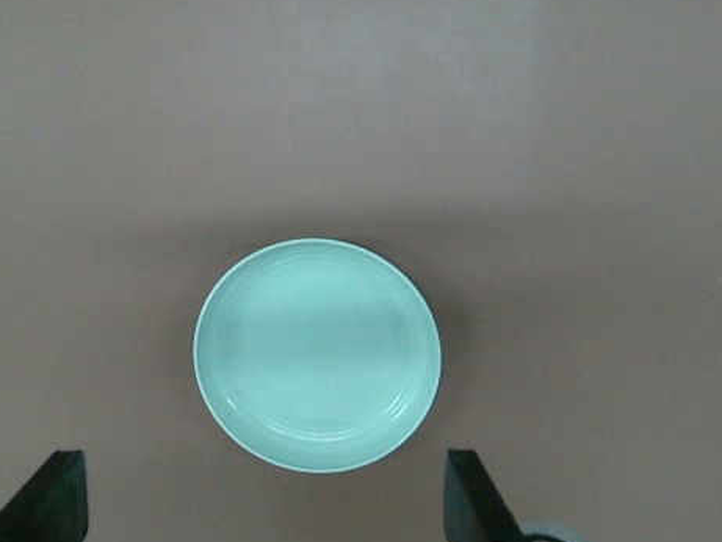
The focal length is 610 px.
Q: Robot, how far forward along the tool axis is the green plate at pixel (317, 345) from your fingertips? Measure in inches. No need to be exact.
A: 13 in.
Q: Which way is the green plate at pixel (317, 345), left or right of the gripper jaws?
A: Right.
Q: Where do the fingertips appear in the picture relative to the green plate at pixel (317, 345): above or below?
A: Below.
